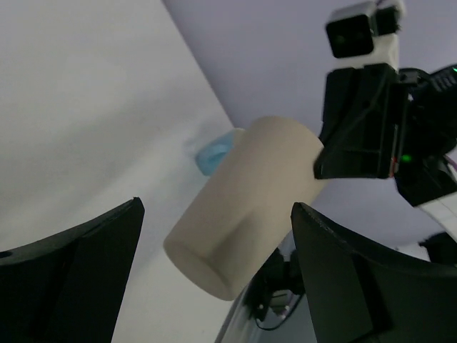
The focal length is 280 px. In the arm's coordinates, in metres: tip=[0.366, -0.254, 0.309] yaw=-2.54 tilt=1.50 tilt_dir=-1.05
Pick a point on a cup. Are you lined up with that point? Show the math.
Cup: at (243, 204)
Going straight down, the gripper lands at: (24, 280)
Error right in the picture ≈ 0.041 m
Error up in the picture ≈ 0.022 m
Picture right, in the arm's axes = (cos(yaw), sin(yaw)) = (cos(-2.54), sin(-2.54)) = (-0.824, -0.566)
Picture up, in the arm's axes = (-sin(yaw), cos(yaw)) = (0.566, -0.824)
Move = error right × picture right + error up × picture up = 0.041 × (-0.824, -0.566) + 0.022 × (0.566, -0.824) = (-0.021, -0.041) m
Target = tip + move = (0.366, -0.254) + (-0.021, -0.041) = (0.345, -0.295) m
Distance to move = √((-0.021)² + (-0.041)²) = 0.046 m
Lined up (within 0.02 m)? 0.046 ≥ 0.02, so no
